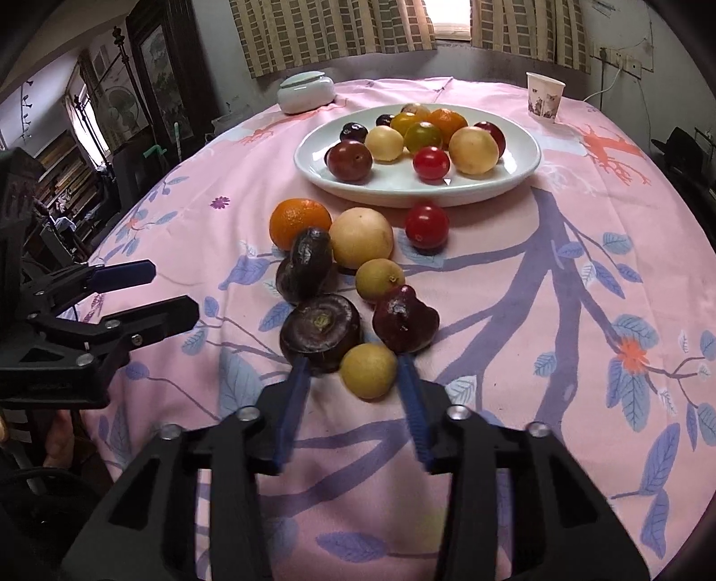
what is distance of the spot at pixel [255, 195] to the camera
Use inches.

11.0 in

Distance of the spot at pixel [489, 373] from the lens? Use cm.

12.0 cm

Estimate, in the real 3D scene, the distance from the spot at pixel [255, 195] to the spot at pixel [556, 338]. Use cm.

30.4 cm

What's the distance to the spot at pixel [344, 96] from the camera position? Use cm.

51.9 cm

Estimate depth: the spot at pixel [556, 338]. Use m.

0.121 m

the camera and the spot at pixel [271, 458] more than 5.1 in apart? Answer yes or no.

no

